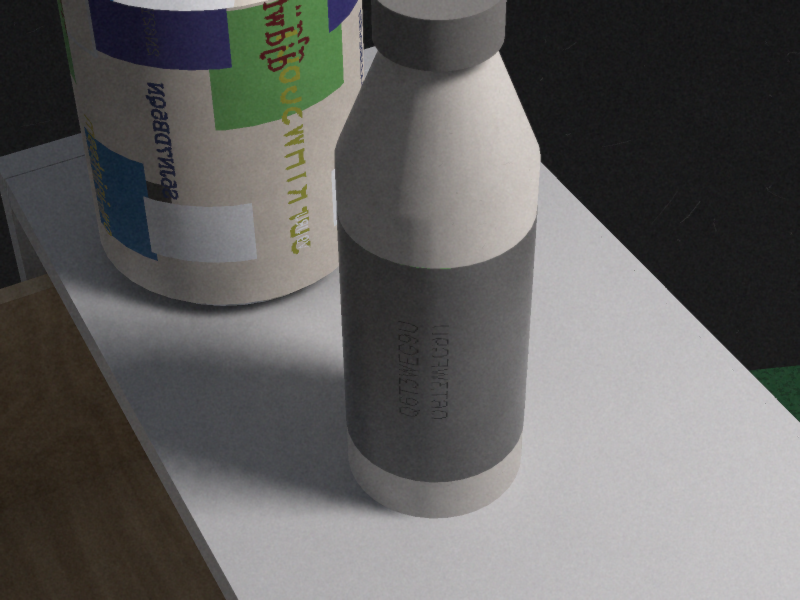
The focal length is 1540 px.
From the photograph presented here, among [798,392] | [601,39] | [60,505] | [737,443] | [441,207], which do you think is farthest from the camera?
[601,39]

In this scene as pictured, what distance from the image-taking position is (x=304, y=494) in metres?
0.429

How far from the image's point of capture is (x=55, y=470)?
0.611m

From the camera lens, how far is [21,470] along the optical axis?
60.2 centimetres

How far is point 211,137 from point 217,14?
0.040m

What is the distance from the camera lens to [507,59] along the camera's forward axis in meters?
1.139

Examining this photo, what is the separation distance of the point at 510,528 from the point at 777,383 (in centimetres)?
44.5

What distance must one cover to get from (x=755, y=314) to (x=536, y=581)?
0.557 m

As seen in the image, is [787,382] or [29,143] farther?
[29,143]

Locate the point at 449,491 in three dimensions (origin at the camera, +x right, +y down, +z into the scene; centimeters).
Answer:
(1.3, 5.2, 41.5)

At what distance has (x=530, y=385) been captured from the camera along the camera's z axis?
460mm

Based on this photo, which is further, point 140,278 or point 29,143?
point 29,143

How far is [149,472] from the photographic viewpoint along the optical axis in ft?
2.052

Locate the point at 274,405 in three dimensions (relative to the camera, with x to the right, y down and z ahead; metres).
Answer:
(-0.037, 0.031, 0.455)

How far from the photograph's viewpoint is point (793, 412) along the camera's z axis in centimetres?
81.4

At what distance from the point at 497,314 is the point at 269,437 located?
0.098 metres

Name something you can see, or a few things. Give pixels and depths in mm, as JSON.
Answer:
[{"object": "bottle", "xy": [436, 260], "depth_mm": 360}]

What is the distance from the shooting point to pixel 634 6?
46.93 inches
